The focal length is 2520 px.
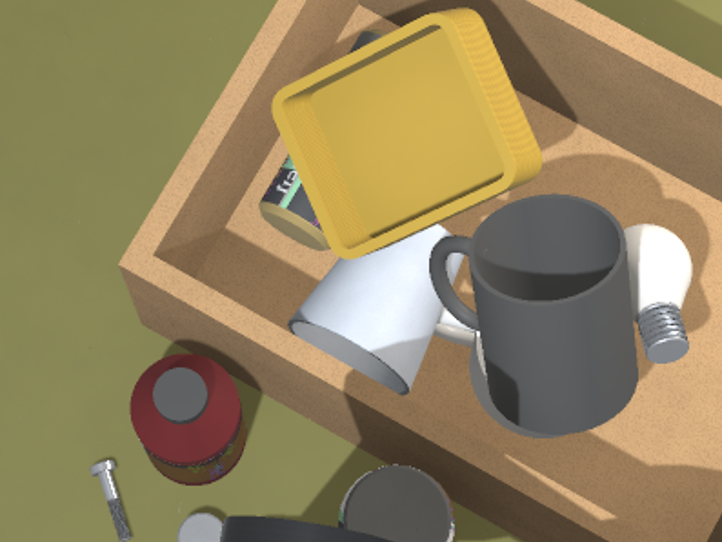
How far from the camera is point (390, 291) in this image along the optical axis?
4.708 feet

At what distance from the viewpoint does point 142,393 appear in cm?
143.0

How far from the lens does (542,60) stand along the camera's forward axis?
1507 millimetres

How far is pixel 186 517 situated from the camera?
153.0cm

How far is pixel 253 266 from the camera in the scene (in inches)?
61.47

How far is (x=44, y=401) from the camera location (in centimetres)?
154.5

